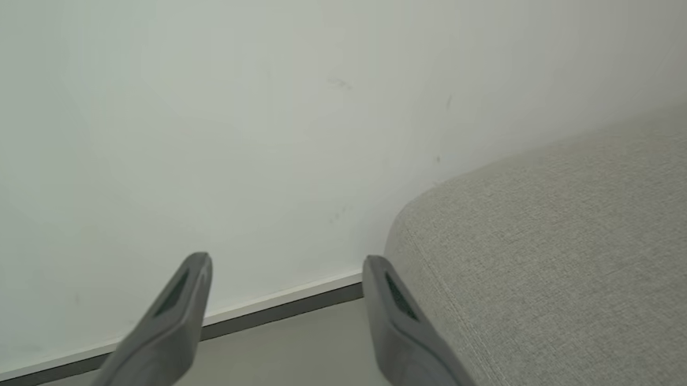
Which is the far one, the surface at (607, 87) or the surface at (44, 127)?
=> surface at (607, 87)
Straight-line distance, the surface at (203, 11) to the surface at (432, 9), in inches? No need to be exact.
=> 13
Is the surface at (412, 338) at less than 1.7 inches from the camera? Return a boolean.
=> false
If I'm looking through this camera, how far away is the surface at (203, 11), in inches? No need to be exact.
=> 22
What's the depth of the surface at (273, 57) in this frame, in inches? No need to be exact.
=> 24
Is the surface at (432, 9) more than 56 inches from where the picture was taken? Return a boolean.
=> false
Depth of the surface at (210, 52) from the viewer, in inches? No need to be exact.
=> 23
